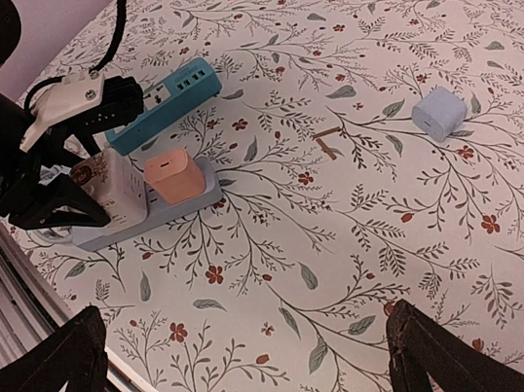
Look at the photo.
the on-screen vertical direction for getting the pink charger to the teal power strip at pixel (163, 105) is up
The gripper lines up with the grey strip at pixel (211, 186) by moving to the left.
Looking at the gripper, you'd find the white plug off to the left in this shot.
